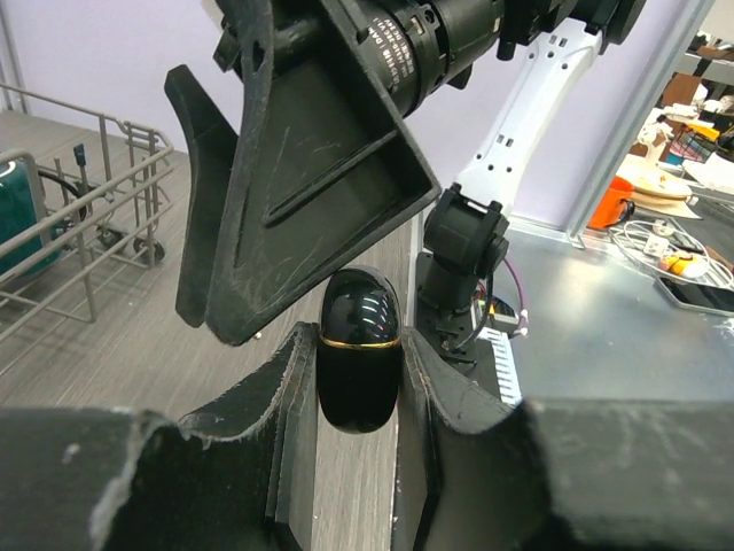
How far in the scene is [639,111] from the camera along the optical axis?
0.685 meters

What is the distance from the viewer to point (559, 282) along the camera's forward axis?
681 mm

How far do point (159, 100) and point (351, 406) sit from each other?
0.796 m

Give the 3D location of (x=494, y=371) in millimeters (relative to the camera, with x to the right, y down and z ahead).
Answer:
(138, 102, 490)

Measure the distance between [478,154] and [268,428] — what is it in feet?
1.474

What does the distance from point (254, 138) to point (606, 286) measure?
0.707 meters

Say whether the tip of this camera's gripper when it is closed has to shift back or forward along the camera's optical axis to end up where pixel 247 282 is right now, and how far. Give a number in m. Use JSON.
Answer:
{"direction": "back", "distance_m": 0.023}

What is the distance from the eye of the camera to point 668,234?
854 mm

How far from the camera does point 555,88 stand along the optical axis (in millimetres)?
436

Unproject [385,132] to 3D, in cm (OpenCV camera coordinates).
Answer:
(0.5, -4.5, 13.9)

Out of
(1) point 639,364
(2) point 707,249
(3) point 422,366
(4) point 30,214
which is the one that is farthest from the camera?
(2) point 707,249

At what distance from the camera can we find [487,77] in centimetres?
69.7

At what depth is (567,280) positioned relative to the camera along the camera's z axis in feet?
2.260

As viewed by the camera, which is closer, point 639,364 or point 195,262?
point 195,262

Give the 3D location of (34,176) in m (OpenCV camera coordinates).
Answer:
(-0.214, -0.065, 0.285)

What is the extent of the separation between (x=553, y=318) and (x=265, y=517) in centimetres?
59.7

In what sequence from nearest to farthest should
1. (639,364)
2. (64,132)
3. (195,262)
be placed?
(195,262), (639,364), (64,132)

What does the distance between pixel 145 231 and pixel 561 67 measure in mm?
489

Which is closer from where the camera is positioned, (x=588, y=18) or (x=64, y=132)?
(x=588, y=18)

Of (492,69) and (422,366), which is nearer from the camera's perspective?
(422,366)

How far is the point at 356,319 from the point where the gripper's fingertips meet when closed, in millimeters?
29

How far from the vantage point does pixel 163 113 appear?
76.7 cm

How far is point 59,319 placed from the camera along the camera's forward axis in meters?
0.425

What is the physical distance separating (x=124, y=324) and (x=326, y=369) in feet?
1.282

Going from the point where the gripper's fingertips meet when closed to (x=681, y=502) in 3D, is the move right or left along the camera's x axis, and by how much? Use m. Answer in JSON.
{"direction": "right", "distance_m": 0.024}

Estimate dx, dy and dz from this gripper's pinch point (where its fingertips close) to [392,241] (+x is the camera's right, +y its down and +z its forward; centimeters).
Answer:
(4.0, -7.2, 52.4)

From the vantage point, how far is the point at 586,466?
1.23 inches
